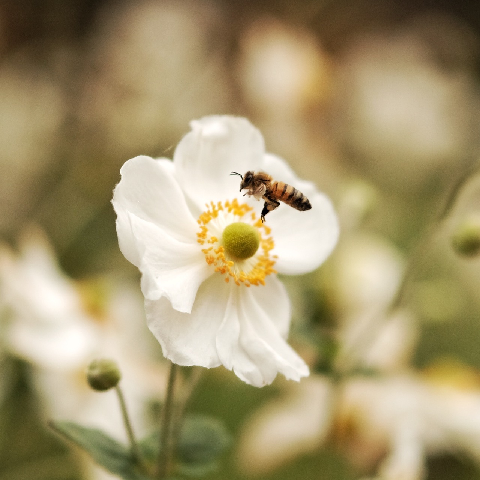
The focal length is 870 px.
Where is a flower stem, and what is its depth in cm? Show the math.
Location: (128, 427)
Edge pixels: (117, 385), (139, 464)
Apparent span = sqrt((139 - 117)**2 + (464 - 385)**2) = 82 px
Real span ~ 1.6 cm
Depth = focal length * real span / apparent span = 870 * 1.6 / 82 = 17.0 cm
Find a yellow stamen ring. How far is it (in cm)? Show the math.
Location: (237, 244)
Edge pixels: (209, 205), (264, 284)
Apparent span = sqrt((264 - 209)**2 + (284 - 205)**2) = 96 px
Real span ~ 1.9 cm
Depth = focal length * real span / apparent span = 870 * 1.9 / 96 = 17.2 cm
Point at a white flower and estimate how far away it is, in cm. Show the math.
Location: (200, 254)
Edge pixels: (191, 123), (254, 385)
Apparent span = sqrt((254 - 191)**2 + (385 - 123)**2) = 269 px
Real span ~ 5.3 cm
Depth = focal length * real span / apparent span = 870 * 5.3 / 269 = 17.1 cm
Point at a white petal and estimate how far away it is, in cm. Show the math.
Location: (301, 226)
Edge pixels: (282, 160), (310, 270)
Apparent span = sqrt((310 - 282)**2 + (270 - 160)**2) = 114 px
Real span ~ 2.4 cm
Depth = focal length * real span / apparent span = 870 * 2.4 / 114 = 18.3 cm
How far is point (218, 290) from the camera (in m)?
0.172
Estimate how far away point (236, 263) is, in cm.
17.6
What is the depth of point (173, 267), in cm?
16.7
